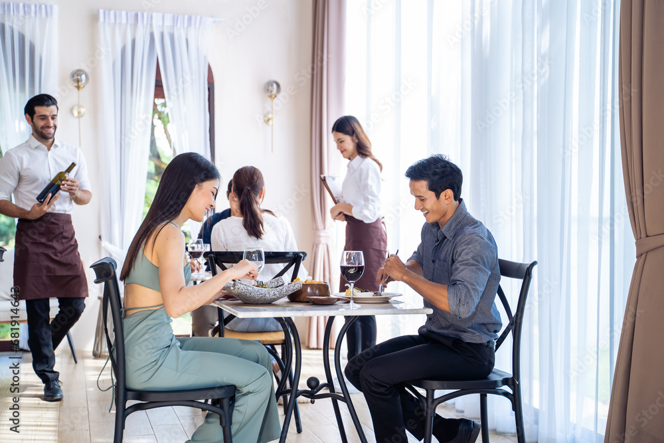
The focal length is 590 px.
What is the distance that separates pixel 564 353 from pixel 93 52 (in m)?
4.16

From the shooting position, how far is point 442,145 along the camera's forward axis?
324 centimetres

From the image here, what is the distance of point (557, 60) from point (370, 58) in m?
2.13

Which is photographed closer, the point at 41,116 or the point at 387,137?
the point at 41,116

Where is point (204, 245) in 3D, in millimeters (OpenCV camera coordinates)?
(-691, 130, 3182)

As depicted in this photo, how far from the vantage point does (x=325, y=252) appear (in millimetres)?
4859

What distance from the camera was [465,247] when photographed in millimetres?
1936

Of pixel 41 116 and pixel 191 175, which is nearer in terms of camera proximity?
pixel 191 175

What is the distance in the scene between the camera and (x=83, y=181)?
12.4 ft

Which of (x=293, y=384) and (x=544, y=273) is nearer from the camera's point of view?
(x=293, y=384)

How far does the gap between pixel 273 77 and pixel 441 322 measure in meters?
3.51

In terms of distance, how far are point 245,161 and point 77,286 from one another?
1.90m

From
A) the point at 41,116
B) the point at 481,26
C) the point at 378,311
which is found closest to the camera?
the point at 378,311

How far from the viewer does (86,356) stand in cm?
448

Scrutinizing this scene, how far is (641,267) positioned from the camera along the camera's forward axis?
6.39 ft

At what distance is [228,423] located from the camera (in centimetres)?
176

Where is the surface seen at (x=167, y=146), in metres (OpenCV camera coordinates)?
(-1.46, -0.66, 5.18)

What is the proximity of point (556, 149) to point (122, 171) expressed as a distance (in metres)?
3.55

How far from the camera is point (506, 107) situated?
275 cm

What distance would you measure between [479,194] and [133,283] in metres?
1.75

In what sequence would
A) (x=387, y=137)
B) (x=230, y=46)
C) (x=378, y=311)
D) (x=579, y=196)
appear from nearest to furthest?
(x=378, y=311), (x=579, y=196), (x=387, y=137), (x=230, y=46)

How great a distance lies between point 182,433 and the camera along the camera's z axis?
8.94 ft

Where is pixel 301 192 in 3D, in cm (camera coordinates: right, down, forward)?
(-27, -26, 513)
